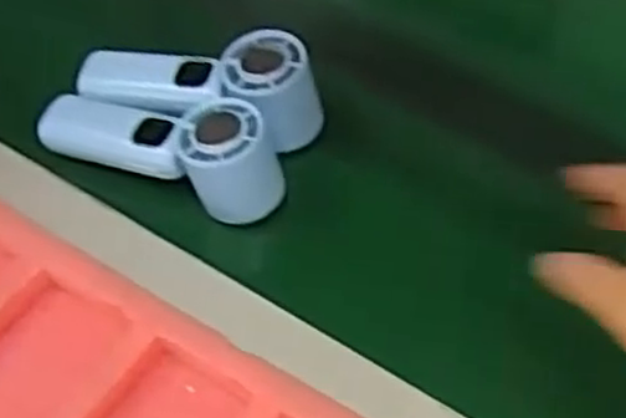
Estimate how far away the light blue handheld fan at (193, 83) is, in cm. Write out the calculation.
Edge pixels: (86, 57), (324, 125)
Real span ≈ 15.6 cm
Span in the image = √((324 − 86)² + (125 − 57)²) = 248 px
Focal length ≈ 900 px
Depth = focal length × real span ÷ span in the image = 900 × 15.6 ÷ 248 = 56.6 cm
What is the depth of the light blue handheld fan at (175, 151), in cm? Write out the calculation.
Edge pixels: (49, 103), (283, 200)
Real span ≈ 15.6 cm
Span in the image = √((283 − 49)² + (200 − 103)²) = 253 px
Depth = focal length × real span ÷ span in the image = 900 × 15.6 ÷ 253 = 55.5 cm
